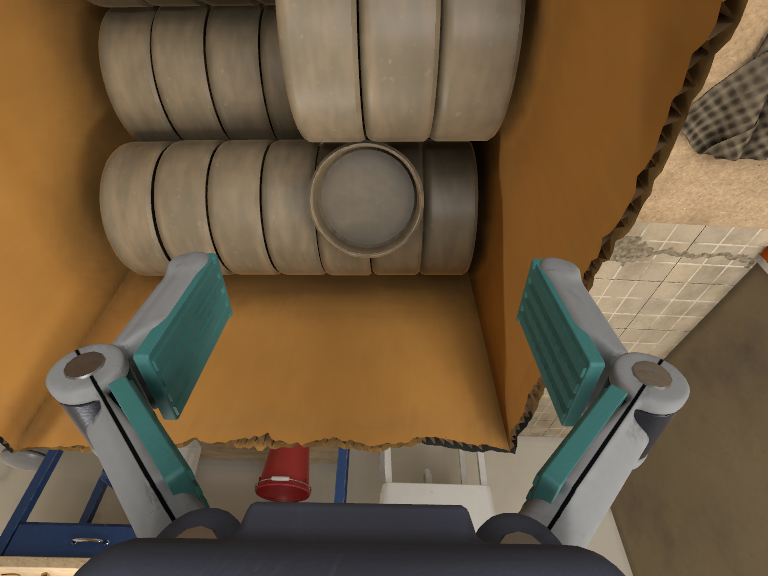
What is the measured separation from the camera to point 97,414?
8.9 centimetres

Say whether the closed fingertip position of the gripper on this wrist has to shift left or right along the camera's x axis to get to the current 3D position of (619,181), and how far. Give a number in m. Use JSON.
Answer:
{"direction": "right", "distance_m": 0.088}

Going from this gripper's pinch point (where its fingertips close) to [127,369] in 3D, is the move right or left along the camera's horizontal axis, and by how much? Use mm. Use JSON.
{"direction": "left", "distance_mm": 54}

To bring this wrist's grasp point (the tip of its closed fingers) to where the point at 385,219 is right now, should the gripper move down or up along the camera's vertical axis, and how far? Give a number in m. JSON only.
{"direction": "up", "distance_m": 0.052}

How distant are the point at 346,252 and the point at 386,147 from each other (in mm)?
78

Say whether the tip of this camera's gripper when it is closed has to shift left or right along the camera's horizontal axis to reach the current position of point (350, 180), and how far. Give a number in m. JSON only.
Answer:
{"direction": "left", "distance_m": 0.022}

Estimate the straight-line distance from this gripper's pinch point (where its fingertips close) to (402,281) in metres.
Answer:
0.269

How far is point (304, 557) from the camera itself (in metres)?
0.051

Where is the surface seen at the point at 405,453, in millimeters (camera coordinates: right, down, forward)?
(138, 1060, 2678)

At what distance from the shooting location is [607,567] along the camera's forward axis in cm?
5.0

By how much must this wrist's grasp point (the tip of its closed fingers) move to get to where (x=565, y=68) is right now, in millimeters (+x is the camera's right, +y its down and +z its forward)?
(87, -101, 57)

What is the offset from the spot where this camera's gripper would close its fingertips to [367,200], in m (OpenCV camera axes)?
(-0.010, -0.066, 0.183)

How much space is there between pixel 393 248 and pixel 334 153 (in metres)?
0.077

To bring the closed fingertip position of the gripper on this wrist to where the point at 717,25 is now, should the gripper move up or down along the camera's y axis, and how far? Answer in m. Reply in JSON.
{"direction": "up", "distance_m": 0.068}

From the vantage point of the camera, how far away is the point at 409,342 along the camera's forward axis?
35.6 cm

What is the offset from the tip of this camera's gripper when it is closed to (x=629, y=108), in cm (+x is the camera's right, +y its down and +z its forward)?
(8.8, -6.1, 0.8)

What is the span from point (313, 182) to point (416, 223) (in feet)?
0.254

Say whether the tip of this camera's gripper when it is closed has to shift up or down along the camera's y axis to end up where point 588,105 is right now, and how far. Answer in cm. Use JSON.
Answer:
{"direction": "up", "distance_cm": 7.4}

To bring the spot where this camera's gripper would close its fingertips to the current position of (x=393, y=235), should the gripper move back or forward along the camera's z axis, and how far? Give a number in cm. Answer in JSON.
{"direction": "forward", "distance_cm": 19.1}

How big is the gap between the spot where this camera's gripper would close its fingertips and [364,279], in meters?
0.273
